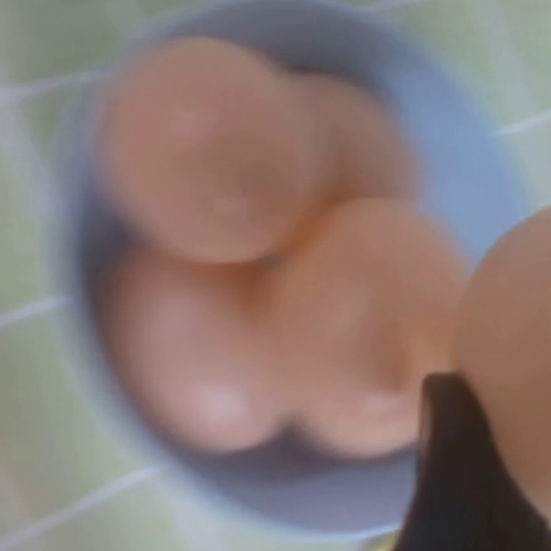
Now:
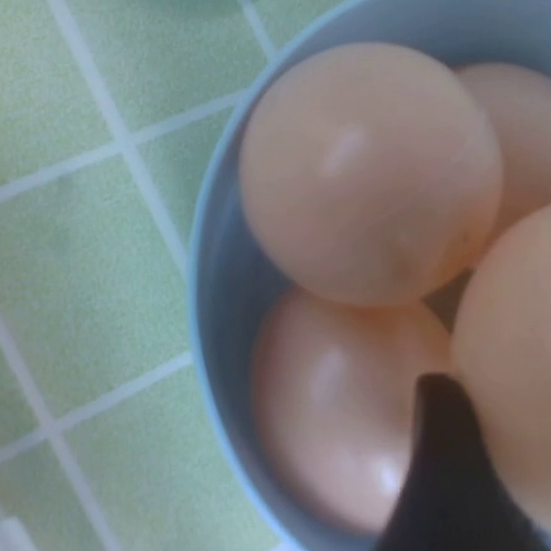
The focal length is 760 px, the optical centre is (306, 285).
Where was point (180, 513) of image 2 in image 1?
[48, 433]
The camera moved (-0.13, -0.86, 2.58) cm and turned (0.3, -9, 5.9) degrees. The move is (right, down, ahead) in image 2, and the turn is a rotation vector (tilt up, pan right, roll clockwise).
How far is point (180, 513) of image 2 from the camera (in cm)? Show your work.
Match in image 1: (48, 433)
Lens distortion: small
Without the rotation = (48, 433) rotated by (-0.3, 9, -5.9) degrees = (191, 450)
Shift in y = 450 - 513 = -63 px
Pixels from centre = 450 - 285 = 165 px
Depth = (focal length * move down - pixels from centre * move ahead) / shift = (760 * (-0.86) - 165 * 2.58) / (-63) = (-653.6 - 425.7) / (-63) = -1079.3 / (-63) = 17.1 cm
